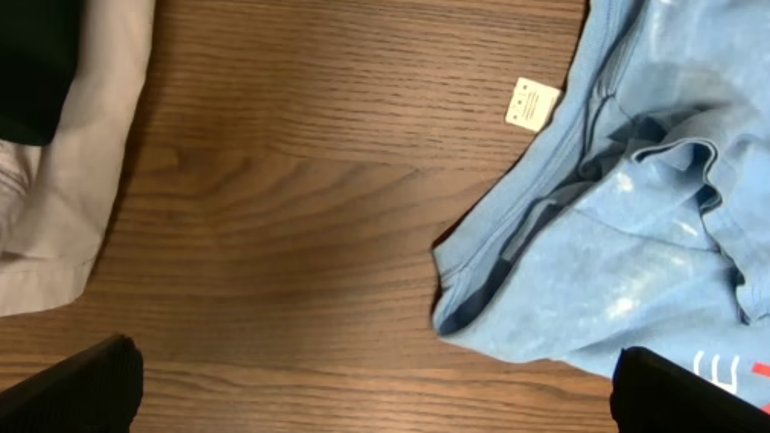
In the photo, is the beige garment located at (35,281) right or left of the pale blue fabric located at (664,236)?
Left.
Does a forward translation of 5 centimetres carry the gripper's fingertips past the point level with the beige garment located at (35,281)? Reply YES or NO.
NO.
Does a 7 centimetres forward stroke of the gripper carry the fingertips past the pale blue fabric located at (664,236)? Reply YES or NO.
NO.
